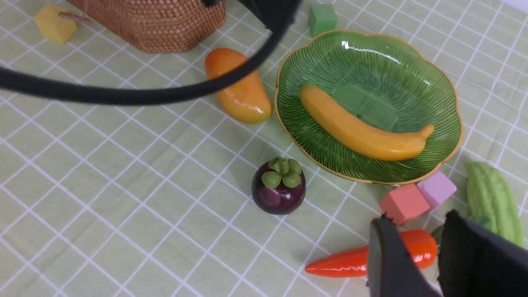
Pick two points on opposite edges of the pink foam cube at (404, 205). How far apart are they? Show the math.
True span ≈ 3.8 cm
Edges: (394, 189), (412, 218)
Span in the image = √((412 − 394)² + (218 − 189)²) = 34 px
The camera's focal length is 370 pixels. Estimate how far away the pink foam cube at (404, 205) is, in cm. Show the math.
Distance = focal length × true span / span in the image = 370 × 3.8 / 34 = 41.4 cm
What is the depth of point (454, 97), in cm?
51.2
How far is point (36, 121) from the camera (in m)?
0.479
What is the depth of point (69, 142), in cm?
46.9
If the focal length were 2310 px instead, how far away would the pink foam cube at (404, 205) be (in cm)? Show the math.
Distance = focal length × true span / span in the image = 2310 × 3.8 / 34 = 258.2 cm
